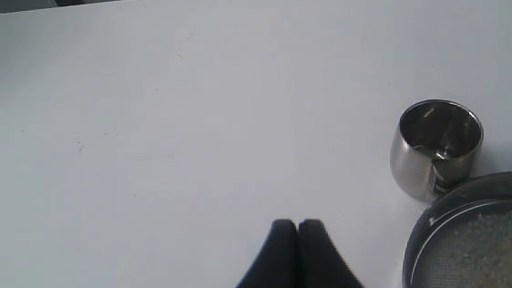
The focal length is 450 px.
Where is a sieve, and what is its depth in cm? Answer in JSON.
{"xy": [493, 264], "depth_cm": 36.7}
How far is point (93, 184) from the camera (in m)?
0.469
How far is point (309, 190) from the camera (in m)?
0.439
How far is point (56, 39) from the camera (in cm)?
64.6
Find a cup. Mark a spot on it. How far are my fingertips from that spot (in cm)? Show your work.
Where the fingertips would meet: pixel (296, 252), depth ≈ 12.0 cm
Cup: pixel (438, 143), depth ≈ 41.7 cm
Forward = object depth − fingertip depth = 41.7 − 12.0 = 29.7 cm
Right of the fingertips ≈ 13.6 cm
Down from the fingertips ≈ -2.2 cm
Straight-line distance = √(forward² + right² + down²) = √(29.7² + 13.6² + (-2.2)²) = 32.7 cm
